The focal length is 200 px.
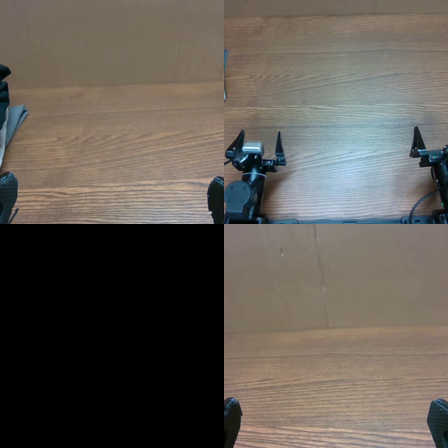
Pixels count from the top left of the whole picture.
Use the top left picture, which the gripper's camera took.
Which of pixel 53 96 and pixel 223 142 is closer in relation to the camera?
pixel 223 142

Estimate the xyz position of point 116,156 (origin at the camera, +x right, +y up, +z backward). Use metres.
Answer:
(0.008, -0.078, -0.349)

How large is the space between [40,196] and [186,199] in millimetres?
203

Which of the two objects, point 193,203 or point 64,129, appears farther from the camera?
point 64,129

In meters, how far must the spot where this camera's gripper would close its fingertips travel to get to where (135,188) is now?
0.21

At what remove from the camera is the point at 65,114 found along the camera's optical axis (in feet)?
1.58

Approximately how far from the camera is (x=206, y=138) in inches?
15.18

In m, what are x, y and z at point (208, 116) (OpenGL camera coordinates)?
(0.219, -0.010, -0.452)

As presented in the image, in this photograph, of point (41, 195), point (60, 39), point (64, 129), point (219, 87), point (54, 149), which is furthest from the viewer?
point (219, 87)

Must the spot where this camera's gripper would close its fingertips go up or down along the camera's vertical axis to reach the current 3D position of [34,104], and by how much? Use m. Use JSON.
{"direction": "up", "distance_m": 0.054}

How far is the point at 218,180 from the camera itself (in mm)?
87

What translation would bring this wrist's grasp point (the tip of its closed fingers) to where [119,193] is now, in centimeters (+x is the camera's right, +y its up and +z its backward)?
(1.0, -8.2, -19.0)

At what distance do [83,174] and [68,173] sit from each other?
2.4 centimetres

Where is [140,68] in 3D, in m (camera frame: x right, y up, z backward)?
(0.086, 0.128, -0.598)

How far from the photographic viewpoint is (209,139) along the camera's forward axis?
38.2 cm

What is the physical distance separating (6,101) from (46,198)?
0.657ft

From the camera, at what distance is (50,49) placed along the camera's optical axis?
1.817 ft

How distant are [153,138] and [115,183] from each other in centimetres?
12.6

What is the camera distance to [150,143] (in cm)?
37.8

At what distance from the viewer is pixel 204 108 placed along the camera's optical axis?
48.2 centimetres

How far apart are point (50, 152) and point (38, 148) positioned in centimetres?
2.9

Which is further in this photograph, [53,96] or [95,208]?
[53,96]

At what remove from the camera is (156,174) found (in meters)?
0.31

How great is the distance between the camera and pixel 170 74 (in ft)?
2.01

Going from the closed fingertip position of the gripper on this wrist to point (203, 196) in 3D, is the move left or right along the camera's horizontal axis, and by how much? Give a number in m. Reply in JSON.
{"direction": "right", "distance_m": 0.126}

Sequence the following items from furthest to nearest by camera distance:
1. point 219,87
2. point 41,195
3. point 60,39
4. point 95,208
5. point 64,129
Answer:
point 219,87, point 60,39, point 64,129, point 41,195, point 95,208

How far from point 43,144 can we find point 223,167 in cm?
31.9
